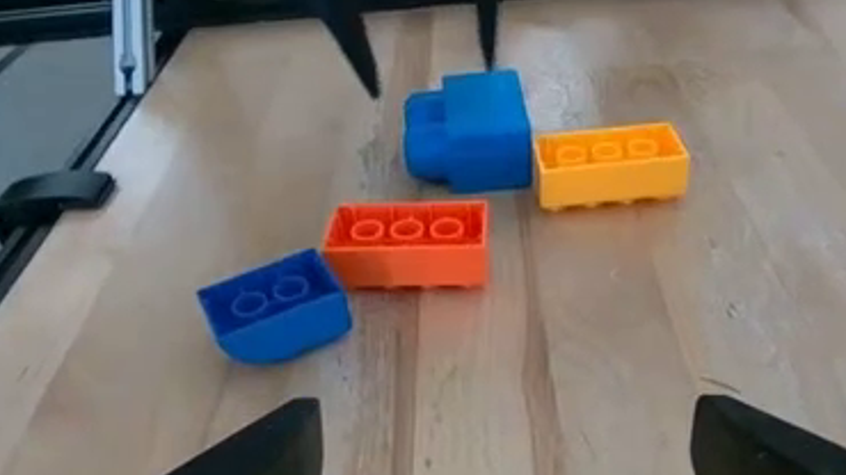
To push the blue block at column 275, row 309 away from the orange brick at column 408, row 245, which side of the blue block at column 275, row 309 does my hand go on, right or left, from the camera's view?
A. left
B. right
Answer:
B
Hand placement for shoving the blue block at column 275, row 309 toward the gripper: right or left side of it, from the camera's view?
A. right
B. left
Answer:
B
